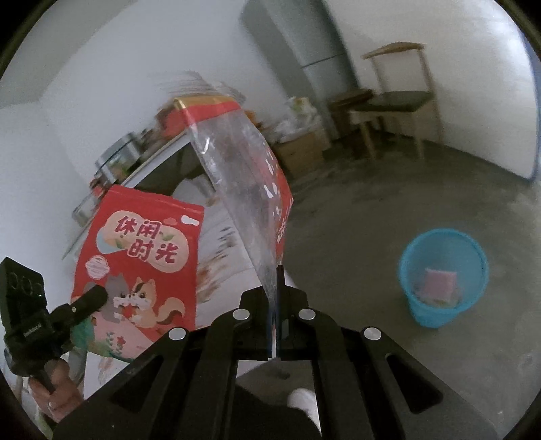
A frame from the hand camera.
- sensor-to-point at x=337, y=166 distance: 1.36 meters.
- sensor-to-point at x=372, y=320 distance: 0.56 meters.
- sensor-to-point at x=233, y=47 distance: 1.45 meters.
